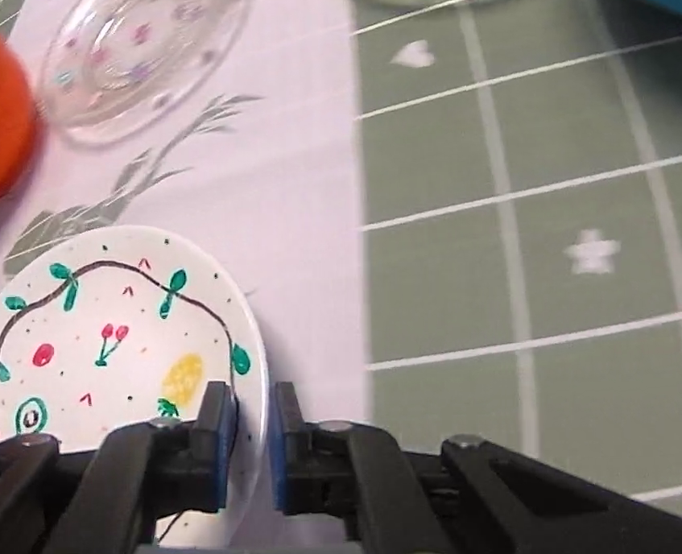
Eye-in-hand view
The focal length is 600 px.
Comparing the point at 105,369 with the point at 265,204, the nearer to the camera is the point at 105,369.
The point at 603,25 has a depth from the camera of 7 in.
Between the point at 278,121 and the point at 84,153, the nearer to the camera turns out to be the point at 278,121.
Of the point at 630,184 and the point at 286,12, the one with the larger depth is the point at 286,12.
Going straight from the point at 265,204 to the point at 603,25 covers 6 in.
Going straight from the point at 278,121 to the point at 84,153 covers 5 in.
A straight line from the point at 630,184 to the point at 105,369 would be 7 in long.
